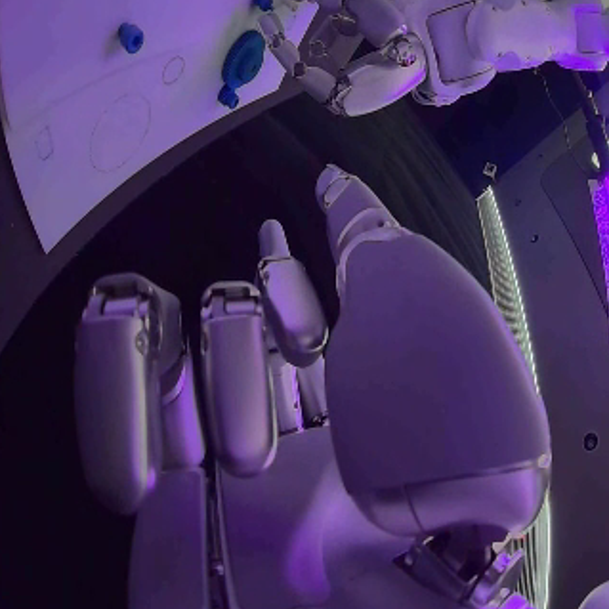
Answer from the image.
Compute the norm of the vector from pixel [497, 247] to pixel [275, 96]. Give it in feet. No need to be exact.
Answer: approximately 9 ft
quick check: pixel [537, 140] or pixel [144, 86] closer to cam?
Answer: pixel [144, 86]
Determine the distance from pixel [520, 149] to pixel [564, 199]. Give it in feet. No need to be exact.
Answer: approximately 3 ft
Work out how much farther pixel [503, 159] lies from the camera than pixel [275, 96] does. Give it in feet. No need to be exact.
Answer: approximately 6 ft
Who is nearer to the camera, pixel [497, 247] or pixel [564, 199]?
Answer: pixel [564, 199]
